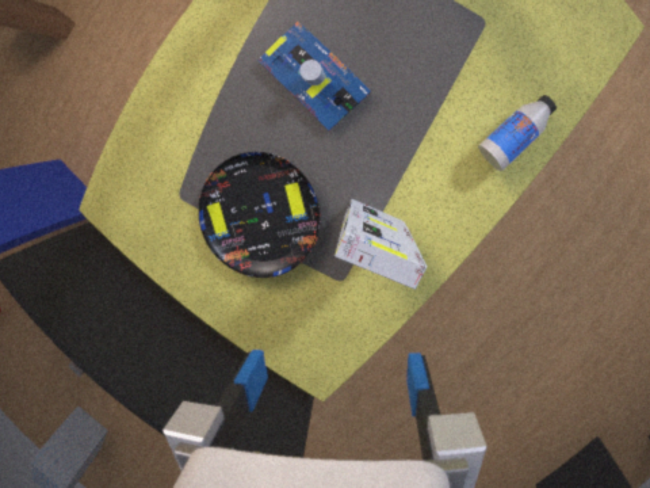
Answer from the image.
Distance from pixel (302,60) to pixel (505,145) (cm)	30.9
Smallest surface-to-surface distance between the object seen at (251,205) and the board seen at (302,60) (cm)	6.8
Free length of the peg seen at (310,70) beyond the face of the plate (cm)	4.5
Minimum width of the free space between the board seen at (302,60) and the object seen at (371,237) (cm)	10.5
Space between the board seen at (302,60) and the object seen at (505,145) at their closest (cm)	17.2
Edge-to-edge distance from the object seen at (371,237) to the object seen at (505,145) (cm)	15.8
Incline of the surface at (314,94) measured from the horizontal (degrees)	0
